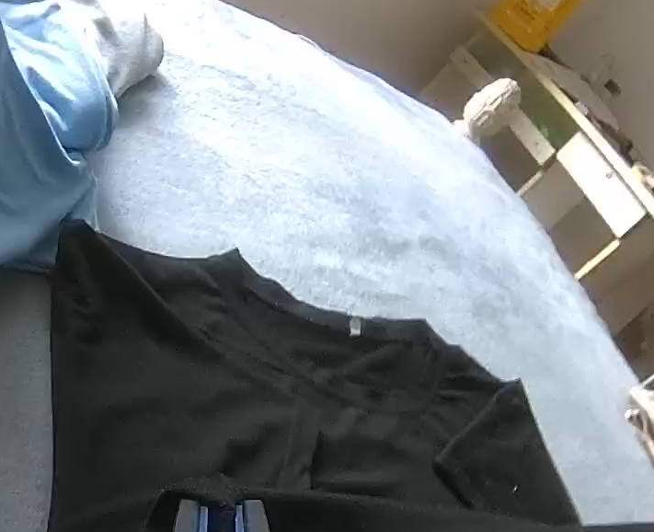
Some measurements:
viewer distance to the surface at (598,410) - 29.5 in
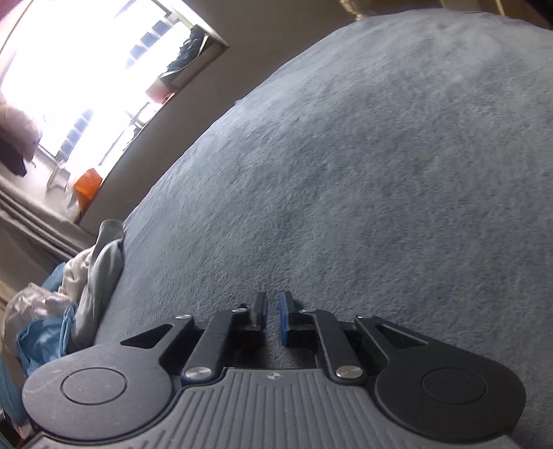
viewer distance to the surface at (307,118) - 10.4 in
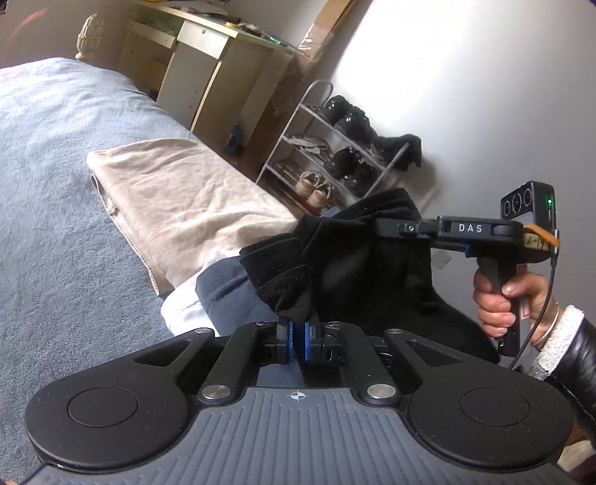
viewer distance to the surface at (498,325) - 8.7 in
